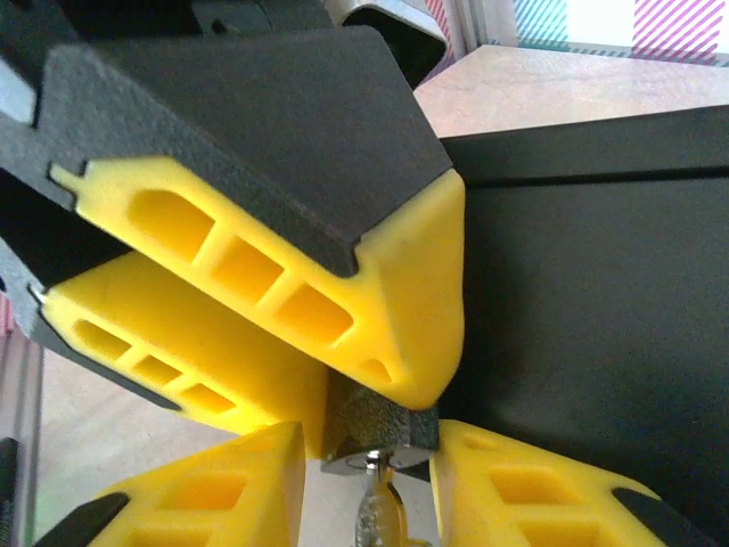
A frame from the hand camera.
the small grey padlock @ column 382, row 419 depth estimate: 8 centimeters
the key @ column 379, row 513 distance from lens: 8 centimeters
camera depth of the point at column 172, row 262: 6 centimeters
